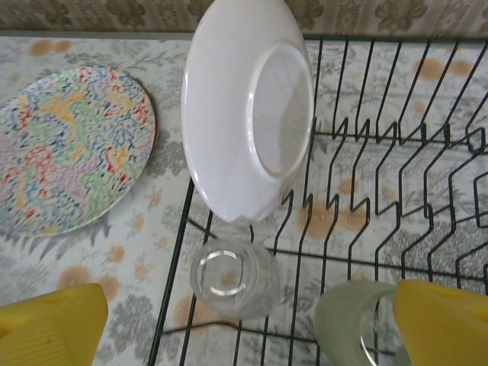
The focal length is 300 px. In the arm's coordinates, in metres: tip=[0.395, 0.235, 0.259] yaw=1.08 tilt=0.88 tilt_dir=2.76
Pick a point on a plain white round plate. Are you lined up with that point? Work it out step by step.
Plain white round plate: pixel (247, 115)
Spot straight below the gripper: (279, 311)
Error right in the picture ~ -0.007 m
Error up in the picture ~ 0.124 m
Picture right, in the arm's axes = (cos(yaw), sin(yaw)) = (cos(1.08), sin(1.08)) = (0.471, 0.882)
Picture up, in the arm's axes = (-sin(yaw), cos(yaw)) = (-0.882, 0.471)
Move = error right * picture right + error up * picture up = -0.007 * (0.471, 0.882) + 0.124 * (-0.882, 0.471) = (-0.113, 0.052) m
New position = tip + move = (0.395, 0.235) + (-0.113, 0.052) = (0.282, 0.287) m
Distance to move = sqrt((-0.113)**2 + 0.052**2) = 0.124 m
Lined up (within 0.02 m)? 0.124 >= 0.02, so no
